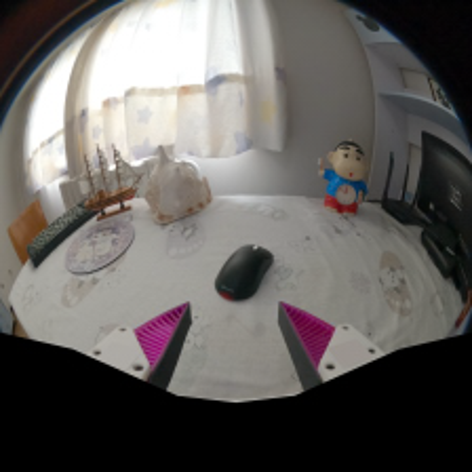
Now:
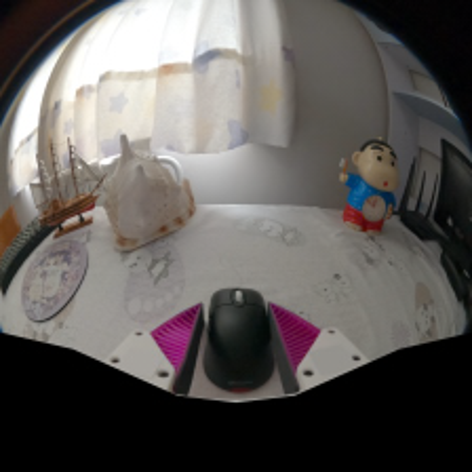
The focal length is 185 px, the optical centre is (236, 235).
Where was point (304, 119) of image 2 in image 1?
[296, 126]
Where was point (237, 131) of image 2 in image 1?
[242, 140]
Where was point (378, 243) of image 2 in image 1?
[350, 221]
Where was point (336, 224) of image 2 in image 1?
[315, 207]
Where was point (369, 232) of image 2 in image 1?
[344, 214]
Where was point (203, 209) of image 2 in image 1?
[217, 198]
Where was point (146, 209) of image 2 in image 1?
[180, 195]
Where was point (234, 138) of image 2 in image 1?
[240, 145]
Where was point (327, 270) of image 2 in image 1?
[300, 234]
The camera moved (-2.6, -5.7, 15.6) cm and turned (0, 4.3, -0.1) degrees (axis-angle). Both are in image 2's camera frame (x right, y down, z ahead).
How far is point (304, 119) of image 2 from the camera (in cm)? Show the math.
Match in image 1: (296, 126)
Lens distortion: too large to triangulate
Estimated depth ≈ 50.4 cm
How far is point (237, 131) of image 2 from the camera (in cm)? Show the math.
Match in image 1: (242, 140)
Lens distortion: too large to triangulate
Estimated depth ≈ 47.0 cm
